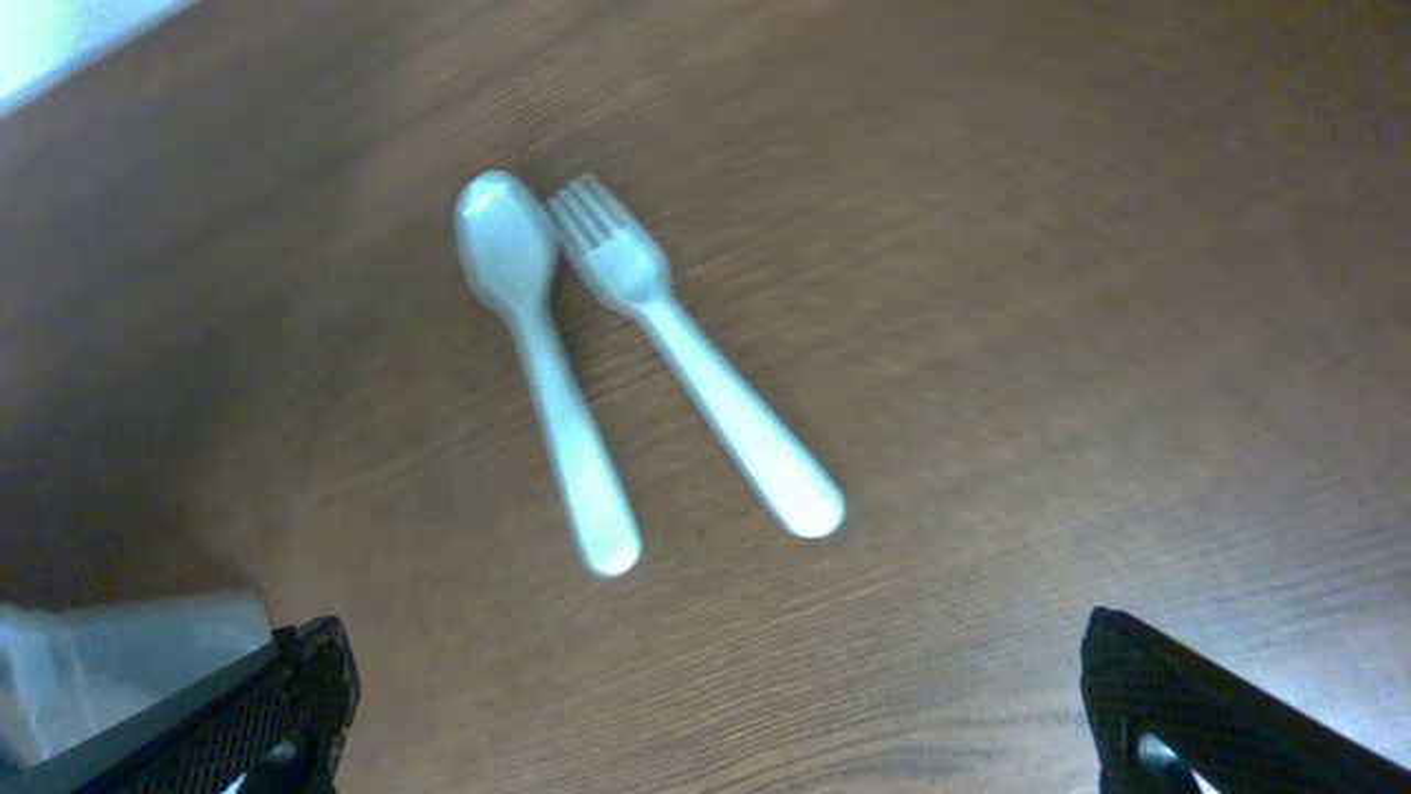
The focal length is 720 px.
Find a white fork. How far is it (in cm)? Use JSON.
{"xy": [614, 252], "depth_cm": 27.5}
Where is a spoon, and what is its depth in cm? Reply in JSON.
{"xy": [501, 221], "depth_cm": 28.1}
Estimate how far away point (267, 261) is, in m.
0.309
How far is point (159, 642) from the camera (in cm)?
25.2
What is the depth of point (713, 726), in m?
0.259
